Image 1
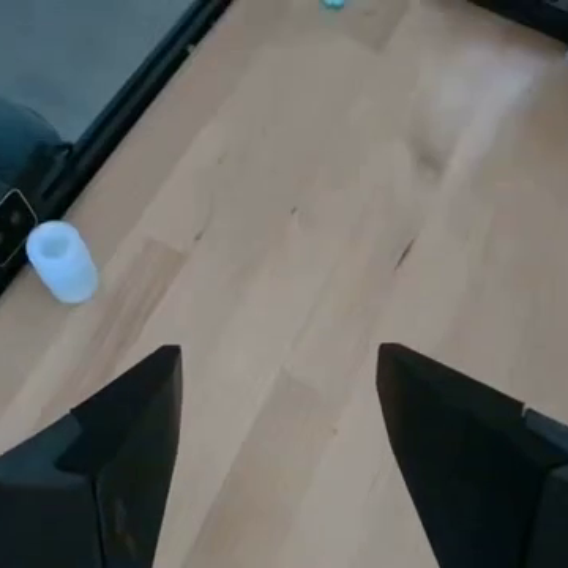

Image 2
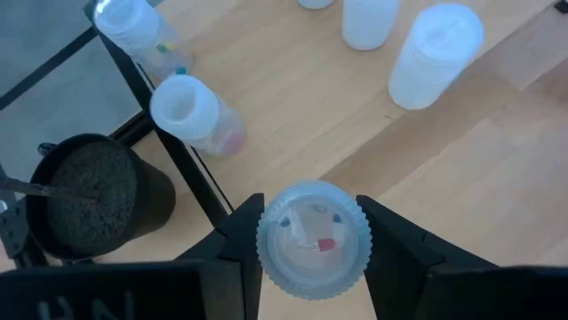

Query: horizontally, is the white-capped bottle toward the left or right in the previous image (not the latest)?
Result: left
